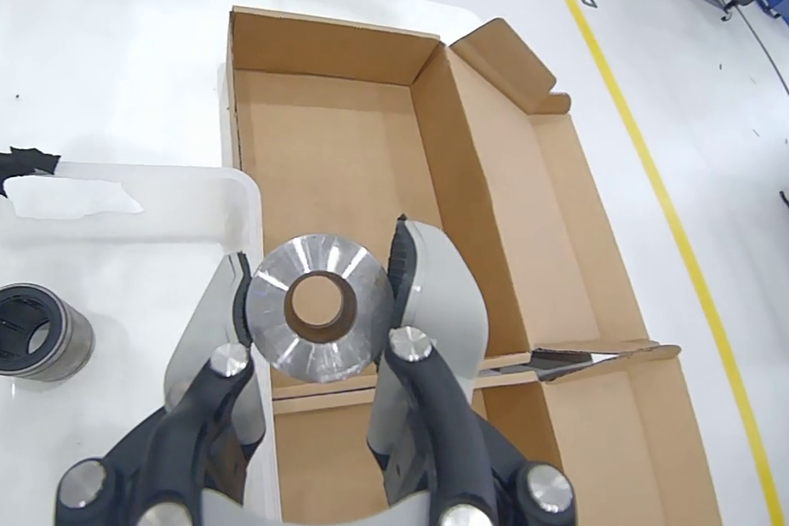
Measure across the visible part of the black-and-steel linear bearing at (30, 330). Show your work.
Actual size ≈ 5.2 cm
Opposite edges: (23, 377), (37, 286)
Size in pixels = √((37 − 23)² + (377 − 286)²) = 92 px
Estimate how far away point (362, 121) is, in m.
0.427
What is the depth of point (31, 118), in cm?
33.6
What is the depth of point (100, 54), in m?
0.373
